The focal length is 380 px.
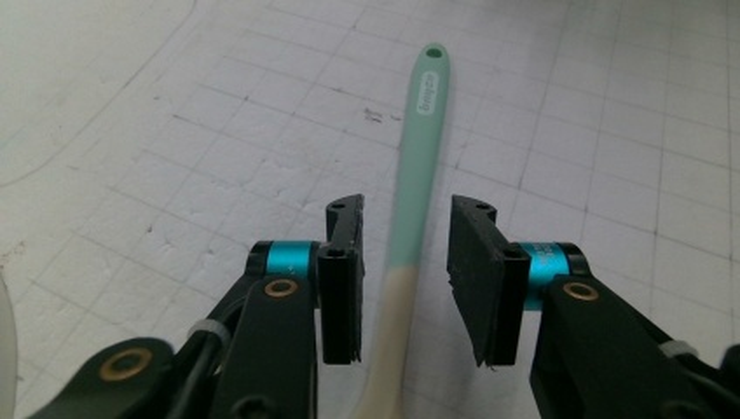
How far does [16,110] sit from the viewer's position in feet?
0.536

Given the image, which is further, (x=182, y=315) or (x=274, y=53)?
(x=274, y=53)

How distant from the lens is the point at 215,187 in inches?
5.62

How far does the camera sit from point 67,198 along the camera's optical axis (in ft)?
0.466

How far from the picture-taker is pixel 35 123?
0.160 metres

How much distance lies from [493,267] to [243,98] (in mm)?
134

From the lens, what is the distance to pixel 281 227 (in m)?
0.134

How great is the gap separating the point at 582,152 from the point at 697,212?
4.3 cm

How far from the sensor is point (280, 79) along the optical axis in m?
0.168

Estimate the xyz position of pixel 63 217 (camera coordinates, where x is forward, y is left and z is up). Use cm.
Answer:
(13.8, 11.3, -0.3)

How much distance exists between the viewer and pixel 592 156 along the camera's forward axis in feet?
0.479

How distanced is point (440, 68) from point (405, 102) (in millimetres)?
24

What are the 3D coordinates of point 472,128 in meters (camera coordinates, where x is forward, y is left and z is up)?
(0.153, -0.041, 0.033)

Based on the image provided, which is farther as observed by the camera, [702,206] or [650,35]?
[650,35]

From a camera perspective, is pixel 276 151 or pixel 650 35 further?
pixel 650 35

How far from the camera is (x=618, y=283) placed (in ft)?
0.403

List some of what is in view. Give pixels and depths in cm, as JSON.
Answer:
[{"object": "spatula", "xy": [417, 175], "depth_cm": 14.1}]

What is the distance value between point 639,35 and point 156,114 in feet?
0.734
